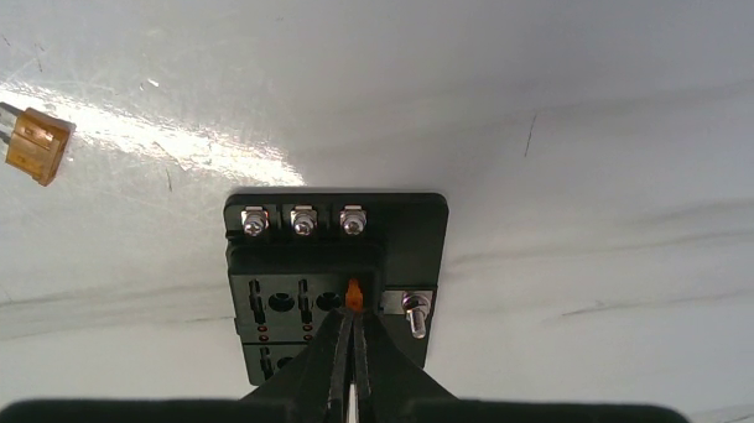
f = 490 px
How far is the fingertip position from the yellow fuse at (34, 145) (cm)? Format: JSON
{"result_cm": 10.1}
